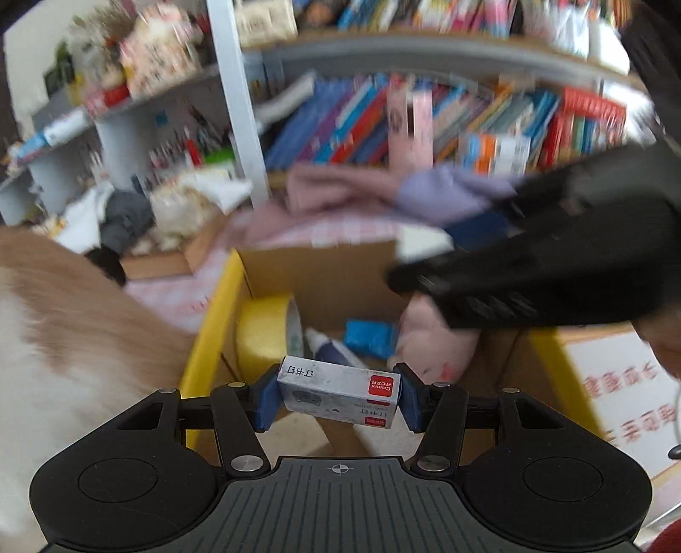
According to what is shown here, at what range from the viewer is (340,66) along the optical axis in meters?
0.62

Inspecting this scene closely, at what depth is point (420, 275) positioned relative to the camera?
14.3cm

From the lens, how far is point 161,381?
0.24 m

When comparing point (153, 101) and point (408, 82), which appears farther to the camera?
point (153, 101)

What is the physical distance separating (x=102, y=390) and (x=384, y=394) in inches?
8.46

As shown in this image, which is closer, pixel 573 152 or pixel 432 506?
pixel 432 506

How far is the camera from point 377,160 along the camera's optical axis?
615mm

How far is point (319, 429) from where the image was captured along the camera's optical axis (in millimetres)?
236

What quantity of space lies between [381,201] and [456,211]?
0.414 ft

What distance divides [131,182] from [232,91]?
1.461ft

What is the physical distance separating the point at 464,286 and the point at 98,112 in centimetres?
88.2

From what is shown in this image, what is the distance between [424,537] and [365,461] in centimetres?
2.4

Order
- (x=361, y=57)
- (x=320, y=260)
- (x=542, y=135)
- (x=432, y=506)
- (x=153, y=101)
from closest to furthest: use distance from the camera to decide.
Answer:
(x=432, y=506) → (x=320, y=260) → (x=542, y=135) → (x=361, y=57) → (x=153, y=101)

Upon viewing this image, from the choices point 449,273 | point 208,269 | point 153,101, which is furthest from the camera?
point 153,101

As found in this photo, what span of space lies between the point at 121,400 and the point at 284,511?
23.2 cm

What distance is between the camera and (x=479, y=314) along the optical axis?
0.09 meters

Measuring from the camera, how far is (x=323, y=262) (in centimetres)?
29.0

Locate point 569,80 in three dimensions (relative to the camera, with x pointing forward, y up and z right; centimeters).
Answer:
(52.3, 55.7, 59.6)

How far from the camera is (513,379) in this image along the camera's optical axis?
22.5 cm

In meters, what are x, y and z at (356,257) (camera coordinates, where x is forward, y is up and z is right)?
(0.286, 0.032, 0.013)

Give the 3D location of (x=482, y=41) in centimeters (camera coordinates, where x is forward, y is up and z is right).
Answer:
(39.4, 45.4, 25.4)

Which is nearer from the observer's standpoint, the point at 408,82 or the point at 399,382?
the point at 399,382

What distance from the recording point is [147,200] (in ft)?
1.97
